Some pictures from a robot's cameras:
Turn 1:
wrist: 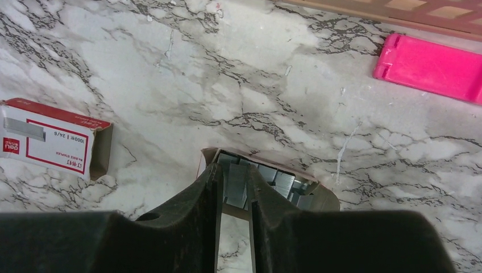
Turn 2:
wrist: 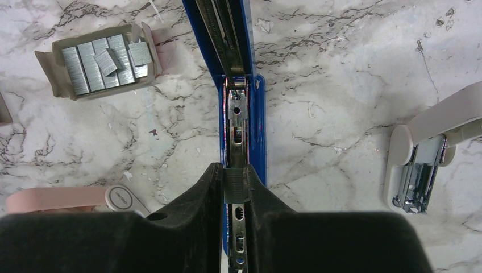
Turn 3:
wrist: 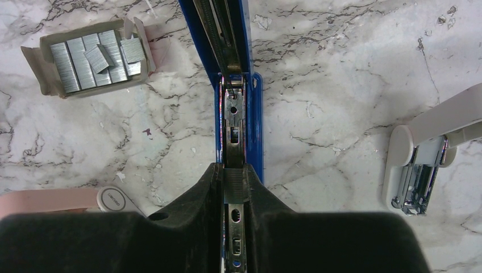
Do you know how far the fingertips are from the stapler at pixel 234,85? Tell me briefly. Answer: 5 cm.
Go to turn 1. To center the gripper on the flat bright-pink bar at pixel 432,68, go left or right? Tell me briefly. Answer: Going by the photo, right.
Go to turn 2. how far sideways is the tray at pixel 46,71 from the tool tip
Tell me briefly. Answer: My estimate is 13 cm left.
